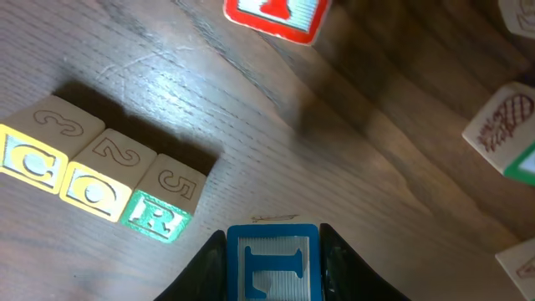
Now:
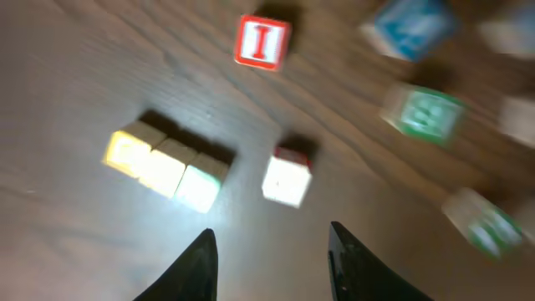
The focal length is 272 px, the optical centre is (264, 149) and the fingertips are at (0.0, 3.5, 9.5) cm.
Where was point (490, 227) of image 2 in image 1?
out of view
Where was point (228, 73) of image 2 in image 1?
[210, 30]
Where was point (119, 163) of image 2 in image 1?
[19, 170]
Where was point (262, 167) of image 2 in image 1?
[257, 180]
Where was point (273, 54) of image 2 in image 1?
[307, 12]
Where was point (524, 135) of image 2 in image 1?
out of view
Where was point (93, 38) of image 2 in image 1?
out of view
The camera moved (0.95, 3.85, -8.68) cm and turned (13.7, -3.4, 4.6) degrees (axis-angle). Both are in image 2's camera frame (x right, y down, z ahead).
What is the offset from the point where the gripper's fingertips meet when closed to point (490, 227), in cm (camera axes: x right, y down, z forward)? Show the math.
In image 1: out of view, so can't triangulate
Depth ≈ 20.5 cm
Right of the camera ≈ 17.2 cm
Down from the camera ≈ 5.9 cm
Offset = (right, down, depth) - fingertips = (17.2, 5.9, 20.5) - (0.0, 3.5, 9.5) = (17.2, 2.4, 11.0) cm
Between the fingers? no
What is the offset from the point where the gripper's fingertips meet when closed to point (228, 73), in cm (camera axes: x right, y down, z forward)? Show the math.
In image 1: (210, 30)
Lens distortion: small
Corrected for the turn = (210, 30) rotated by (-13.7, 3.4, -4.6) degrees = (224, 106)
Shift in y = 106 - 73 = 33 px
Pixels from centre = 106 - 149 = -43 px
Depth = (focal length · move down - pixels from centre · move ahead) / shift = (272 · 3.85 - (-43) · (-8.68)) / 33 = (1047.2 - 373.24) / 33 = 673.96 / 33 = 20.4 cm
Right of the camera = (x - centre x) · depth / focal length = (228 - 264) · 20.4 / 272 = -2.7 cm
Down from the camera = (y - centre y) · depth / focal length = (73 - 149) · 20.4 / 272 = -5.7 cm
Offset = (right, down, depth) - fingertips = (-2.7, -5.7, 20.4) - (0.0, 3.5, 9.5) = (-2.7, -9.2, 10.9) cm
Between the fingers? no
